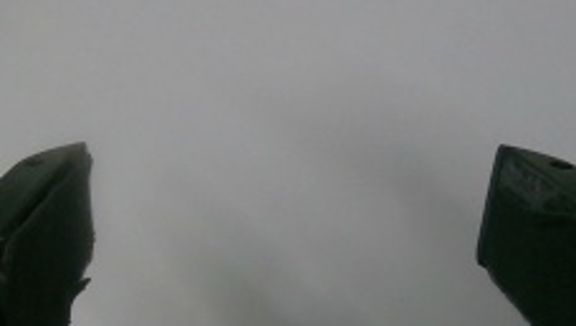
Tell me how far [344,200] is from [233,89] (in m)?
0.06

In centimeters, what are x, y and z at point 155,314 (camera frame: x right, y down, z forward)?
(-3.9, 4.4, 15.7)

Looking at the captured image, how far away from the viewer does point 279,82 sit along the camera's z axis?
19.7 cm

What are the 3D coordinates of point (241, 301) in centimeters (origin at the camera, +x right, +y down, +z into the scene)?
(-1.4, 4.0, 15.6)

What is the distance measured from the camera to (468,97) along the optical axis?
183 millimetres

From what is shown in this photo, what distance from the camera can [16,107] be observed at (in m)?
0.21

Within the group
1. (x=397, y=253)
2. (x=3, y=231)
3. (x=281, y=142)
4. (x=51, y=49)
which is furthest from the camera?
(x=51, y=49)

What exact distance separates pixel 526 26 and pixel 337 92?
69 mm

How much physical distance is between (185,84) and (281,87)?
36 millimetres

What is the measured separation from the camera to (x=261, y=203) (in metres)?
0.17

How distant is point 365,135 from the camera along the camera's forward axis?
0.18m

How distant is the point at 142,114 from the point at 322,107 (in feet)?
0.21

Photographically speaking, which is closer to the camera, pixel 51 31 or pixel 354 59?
pixel 354 59

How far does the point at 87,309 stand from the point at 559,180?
5.21 inches

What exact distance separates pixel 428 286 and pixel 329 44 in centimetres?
9.5

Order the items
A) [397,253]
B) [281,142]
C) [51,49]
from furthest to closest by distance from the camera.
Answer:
[51,49] > [281,142] > [397,253]

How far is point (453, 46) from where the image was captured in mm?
195

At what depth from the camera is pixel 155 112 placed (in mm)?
197

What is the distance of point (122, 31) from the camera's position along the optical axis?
8.75 inches

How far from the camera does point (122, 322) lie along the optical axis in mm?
157

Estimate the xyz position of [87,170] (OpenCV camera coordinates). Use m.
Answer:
(-0.035, 0.001, 0.091)

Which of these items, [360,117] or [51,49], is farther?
[51,49]

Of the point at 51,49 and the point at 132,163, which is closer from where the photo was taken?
the point at 132,163
